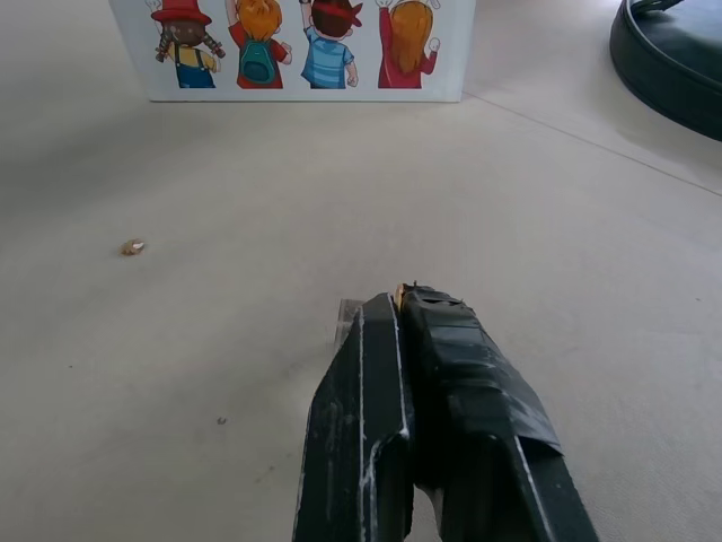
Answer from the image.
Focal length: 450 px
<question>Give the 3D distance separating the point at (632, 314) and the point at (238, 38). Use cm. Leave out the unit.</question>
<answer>20.3</answer>
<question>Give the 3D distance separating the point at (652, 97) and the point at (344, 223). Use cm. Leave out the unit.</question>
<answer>19.6</answer>
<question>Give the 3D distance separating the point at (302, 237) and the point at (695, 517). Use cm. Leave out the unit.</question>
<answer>13.7</answer>
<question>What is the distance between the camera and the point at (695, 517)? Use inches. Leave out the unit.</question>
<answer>4.1</answer>
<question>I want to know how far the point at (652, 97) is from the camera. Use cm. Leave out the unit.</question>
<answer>23.9</answer>
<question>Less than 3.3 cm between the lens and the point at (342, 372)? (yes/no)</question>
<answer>No</answer>
